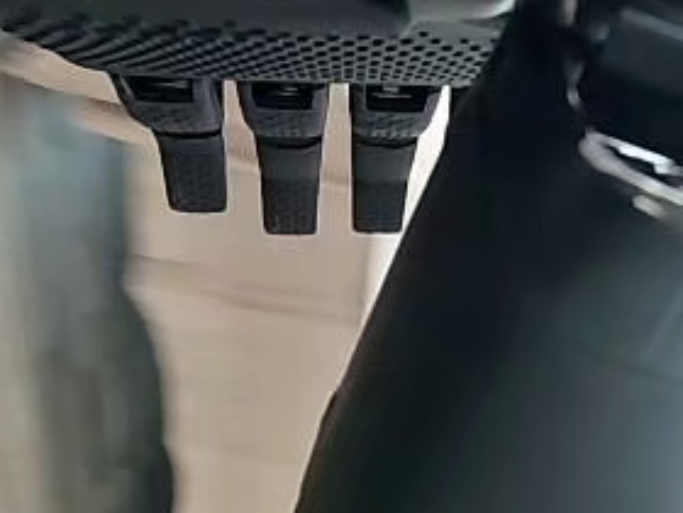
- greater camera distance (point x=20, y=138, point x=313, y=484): Point x=20, y=138
